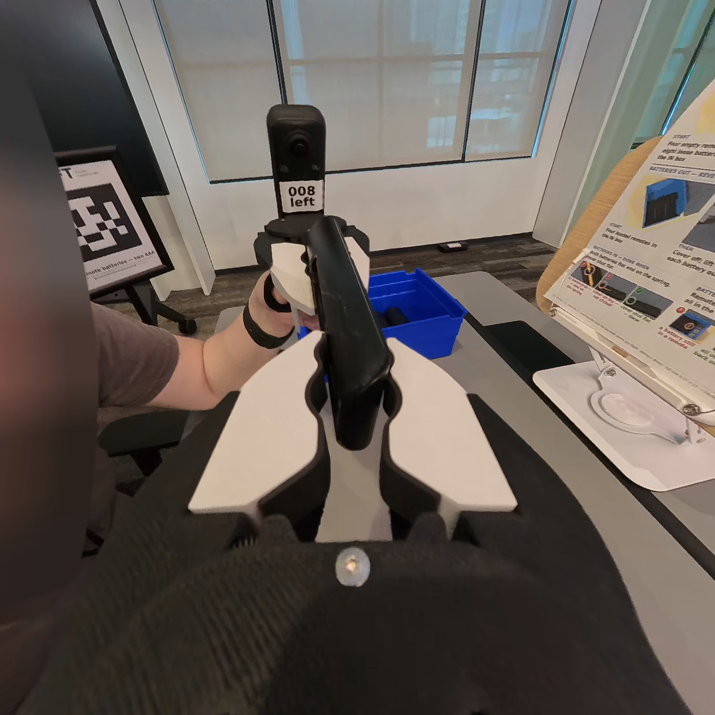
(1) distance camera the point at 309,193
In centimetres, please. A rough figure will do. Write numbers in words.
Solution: Twenty-seven centimetres.
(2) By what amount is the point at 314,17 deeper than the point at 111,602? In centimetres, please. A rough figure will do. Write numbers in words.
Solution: Two hundred two centimetres.
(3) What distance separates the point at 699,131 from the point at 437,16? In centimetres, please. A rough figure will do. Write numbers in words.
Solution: Two hundred ninety-four centimetres.
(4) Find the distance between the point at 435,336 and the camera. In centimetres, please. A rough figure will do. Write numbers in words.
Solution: Fifty-four centimetres.
